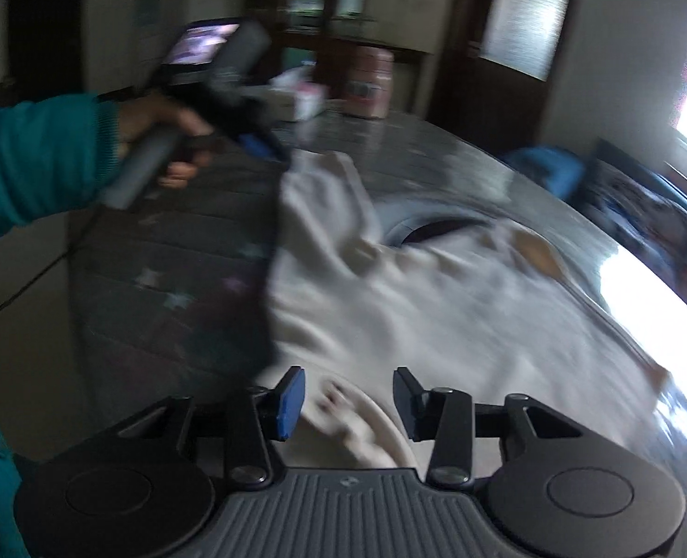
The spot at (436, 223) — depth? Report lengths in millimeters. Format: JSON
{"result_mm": 378}
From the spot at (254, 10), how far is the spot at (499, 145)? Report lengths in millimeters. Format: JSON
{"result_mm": 3473}
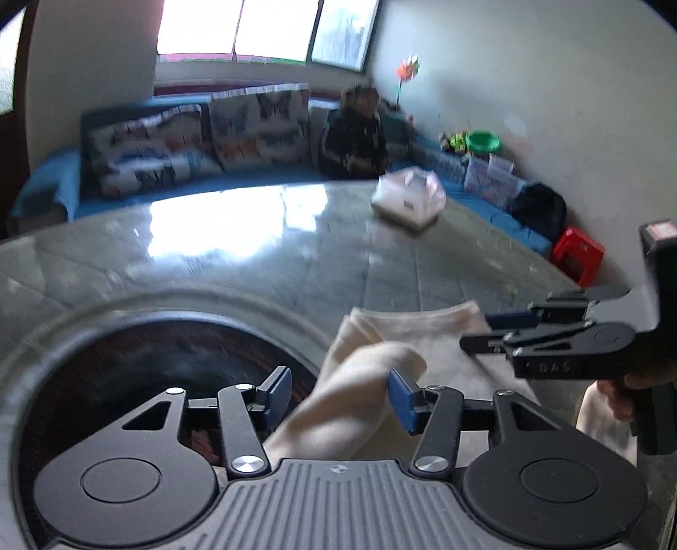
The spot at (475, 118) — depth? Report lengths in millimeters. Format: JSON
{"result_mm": 1916}
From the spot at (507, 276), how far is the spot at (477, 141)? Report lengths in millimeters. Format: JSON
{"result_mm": 1970}
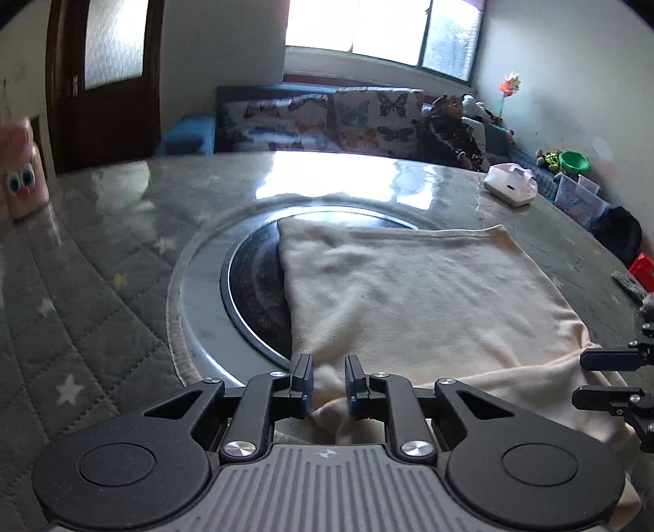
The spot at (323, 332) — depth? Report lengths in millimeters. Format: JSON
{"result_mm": 194}
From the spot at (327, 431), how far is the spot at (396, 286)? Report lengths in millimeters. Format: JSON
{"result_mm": 144}
